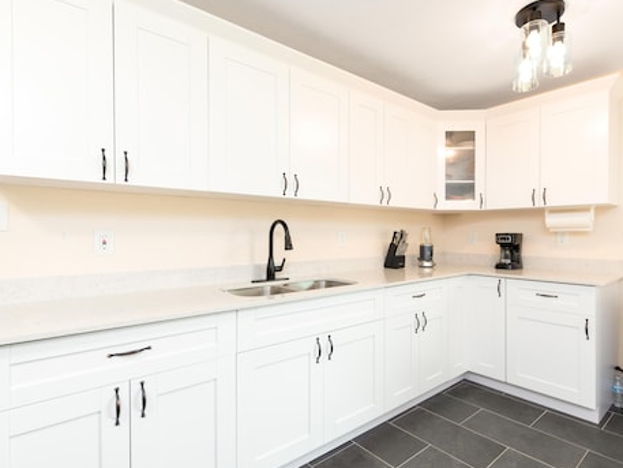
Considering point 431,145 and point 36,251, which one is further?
point 431,145

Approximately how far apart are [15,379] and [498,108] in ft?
10.8

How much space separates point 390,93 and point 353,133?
1.59 feet

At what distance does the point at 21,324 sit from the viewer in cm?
125

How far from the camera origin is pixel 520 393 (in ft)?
7.89

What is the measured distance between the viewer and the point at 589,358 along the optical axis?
79.2 inches

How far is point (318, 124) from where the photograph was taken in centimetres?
216

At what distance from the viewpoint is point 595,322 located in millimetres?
1993

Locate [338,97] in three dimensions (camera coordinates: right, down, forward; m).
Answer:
(0.19, -0.86, 2.25)

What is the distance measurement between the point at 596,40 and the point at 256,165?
7.22ft

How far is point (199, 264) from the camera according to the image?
6.77ft

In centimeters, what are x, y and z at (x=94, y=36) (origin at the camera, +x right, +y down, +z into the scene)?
(-84, -77, 150)

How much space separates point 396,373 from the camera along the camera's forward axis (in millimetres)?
2144

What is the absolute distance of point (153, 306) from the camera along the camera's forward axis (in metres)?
1.50

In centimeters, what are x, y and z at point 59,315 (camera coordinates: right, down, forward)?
(-91, 30, 136)

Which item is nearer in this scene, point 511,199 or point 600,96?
point 600,96

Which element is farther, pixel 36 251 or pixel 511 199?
pixel 511 199

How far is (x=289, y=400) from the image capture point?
66.2 inches

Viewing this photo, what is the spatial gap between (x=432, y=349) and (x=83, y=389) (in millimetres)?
2044

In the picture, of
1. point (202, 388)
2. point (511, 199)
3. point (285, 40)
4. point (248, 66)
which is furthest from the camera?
point (511, 199)

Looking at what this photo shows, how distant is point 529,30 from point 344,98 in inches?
42.2

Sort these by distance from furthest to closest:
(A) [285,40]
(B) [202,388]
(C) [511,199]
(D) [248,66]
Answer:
(C) [511,199]
(A) [285,40]
(D) [248,66]
(B) [202,388]

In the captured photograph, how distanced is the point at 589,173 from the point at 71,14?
2.99m
